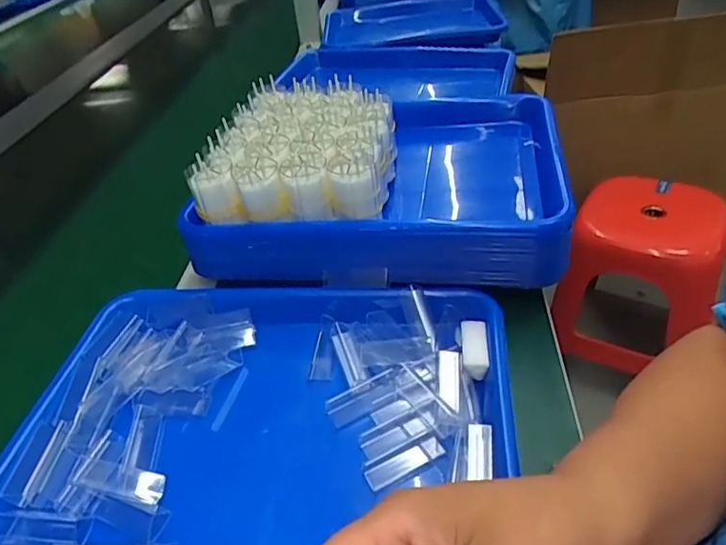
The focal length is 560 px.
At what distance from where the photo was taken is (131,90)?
1400 mm

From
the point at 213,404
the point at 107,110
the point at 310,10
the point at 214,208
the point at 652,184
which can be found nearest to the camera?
the point at 213,404

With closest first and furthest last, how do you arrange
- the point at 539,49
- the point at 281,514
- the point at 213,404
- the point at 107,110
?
the point at 281,514 < the point at 213,404 < the point at 107,110 < the point at 539,49

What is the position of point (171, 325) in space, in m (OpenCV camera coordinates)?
(-0.162, 0.045, 0.481)

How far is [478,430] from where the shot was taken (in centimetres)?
35.7

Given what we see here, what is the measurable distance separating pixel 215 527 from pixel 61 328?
0.73m

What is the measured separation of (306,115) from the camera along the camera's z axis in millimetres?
547

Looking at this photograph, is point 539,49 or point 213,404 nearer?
point 213,404

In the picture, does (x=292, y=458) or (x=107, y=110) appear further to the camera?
(x=107, y=110)

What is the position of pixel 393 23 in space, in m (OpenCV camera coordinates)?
(0.069, -0.570, 1.284)

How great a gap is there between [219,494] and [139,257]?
0.60 meters

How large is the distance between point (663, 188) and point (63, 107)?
1.38 metres

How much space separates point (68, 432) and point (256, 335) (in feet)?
0.49

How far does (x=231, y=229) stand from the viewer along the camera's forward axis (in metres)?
0.48

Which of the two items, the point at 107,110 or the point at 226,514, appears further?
the point at 107,110

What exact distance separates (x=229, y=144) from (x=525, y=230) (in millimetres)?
273

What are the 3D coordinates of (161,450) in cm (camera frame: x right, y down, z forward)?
(-14.4, 12.7, 40.8)

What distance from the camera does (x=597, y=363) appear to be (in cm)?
128.1

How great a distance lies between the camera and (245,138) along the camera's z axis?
0.53 metres

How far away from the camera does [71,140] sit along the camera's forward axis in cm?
140.9

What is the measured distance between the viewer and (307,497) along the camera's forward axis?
386mm

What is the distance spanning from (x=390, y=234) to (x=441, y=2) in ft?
3.07

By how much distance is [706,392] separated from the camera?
11.37 inches
